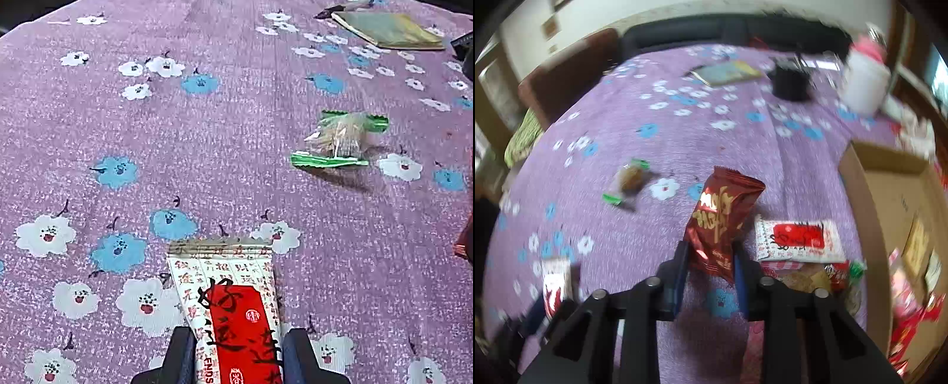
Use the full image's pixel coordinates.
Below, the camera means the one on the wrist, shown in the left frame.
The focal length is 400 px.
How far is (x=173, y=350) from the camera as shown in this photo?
0.103 meters

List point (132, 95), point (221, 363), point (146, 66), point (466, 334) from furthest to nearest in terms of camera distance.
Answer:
point (146, 66)
point (132, 95)
point (466, 334)
point (221, 363)

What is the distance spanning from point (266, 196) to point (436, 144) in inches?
5.09

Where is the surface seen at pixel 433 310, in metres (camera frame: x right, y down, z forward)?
(0.082, 0.047, 0.146)

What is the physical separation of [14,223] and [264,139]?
0.133m

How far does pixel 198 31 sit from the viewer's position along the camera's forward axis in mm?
317

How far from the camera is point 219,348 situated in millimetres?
113

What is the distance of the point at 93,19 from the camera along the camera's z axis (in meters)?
0.325

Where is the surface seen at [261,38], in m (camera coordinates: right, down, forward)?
(0.021, -0.133, 0.326)

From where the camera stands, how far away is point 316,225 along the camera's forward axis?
174 mm

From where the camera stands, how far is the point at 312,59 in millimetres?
302

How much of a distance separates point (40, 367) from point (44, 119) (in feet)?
0.484

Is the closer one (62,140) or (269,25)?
(62,140)

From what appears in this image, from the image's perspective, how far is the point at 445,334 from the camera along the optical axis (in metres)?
0.137

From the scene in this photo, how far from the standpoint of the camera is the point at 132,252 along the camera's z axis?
153mm
